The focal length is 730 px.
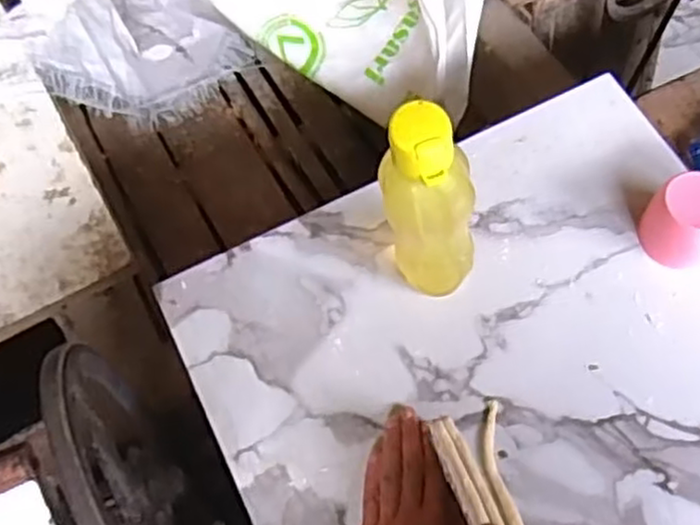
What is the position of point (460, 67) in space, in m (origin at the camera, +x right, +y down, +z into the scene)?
(0.161, -0.277, 1.017)

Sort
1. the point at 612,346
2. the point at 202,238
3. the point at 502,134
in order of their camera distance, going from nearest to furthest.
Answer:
the point at 612,346, the point at 502,134, the point at 202,238

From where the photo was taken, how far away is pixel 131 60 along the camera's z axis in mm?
1259

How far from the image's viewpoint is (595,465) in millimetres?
568

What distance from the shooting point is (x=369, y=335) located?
641 mm

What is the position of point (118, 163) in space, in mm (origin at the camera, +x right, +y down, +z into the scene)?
(-344, -156, 1234)

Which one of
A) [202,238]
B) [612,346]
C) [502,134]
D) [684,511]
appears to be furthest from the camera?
[202,238]

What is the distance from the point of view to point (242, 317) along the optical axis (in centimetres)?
66.9

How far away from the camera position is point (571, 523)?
553 mm

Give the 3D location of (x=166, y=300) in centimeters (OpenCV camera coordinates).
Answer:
(-15.2, 3.3, 68.7)

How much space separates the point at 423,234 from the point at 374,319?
137 millimetres

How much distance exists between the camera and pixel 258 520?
597 mm

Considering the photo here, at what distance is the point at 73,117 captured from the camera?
1276 millimetres

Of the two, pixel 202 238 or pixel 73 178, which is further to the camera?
pixel 202 238

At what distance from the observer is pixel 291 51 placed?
1.09 m

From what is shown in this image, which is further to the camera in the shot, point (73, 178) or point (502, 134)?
point (73, 178)

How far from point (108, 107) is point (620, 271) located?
2.724 feet

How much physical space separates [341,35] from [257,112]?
0.718 feet

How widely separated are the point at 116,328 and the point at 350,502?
0.46m

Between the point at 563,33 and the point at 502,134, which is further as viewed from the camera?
the point at 563,33

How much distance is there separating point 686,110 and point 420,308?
0.36 m

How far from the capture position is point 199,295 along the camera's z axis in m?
0.69

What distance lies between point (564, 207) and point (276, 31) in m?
0.60
